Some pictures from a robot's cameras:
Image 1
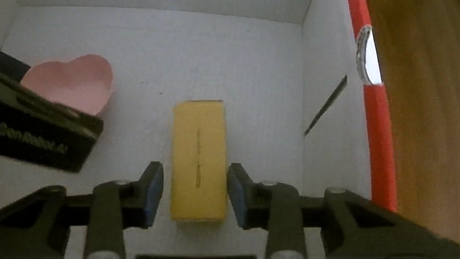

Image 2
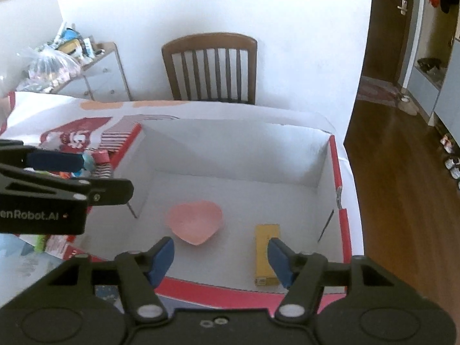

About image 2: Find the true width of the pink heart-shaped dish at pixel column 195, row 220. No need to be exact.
about 0.07 m
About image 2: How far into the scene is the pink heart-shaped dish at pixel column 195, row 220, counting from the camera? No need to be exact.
about 0.31 m
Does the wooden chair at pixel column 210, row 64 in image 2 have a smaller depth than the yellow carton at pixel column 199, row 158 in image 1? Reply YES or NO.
NO
